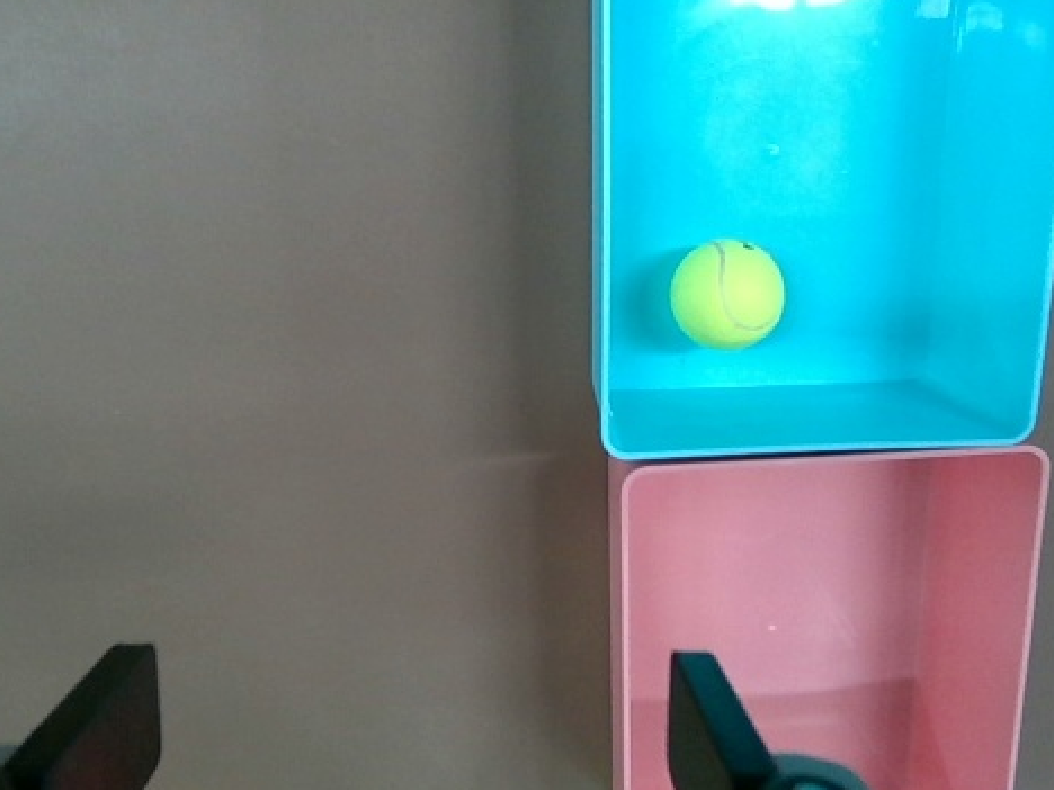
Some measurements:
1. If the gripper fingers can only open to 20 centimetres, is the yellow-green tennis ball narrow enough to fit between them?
Yes
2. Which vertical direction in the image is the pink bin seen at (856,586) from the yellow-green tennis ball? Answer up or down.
Down
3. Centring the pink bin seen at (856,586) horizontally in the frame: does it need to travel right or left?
Left
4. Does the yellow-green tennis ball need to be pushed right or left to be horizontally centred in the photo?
Left
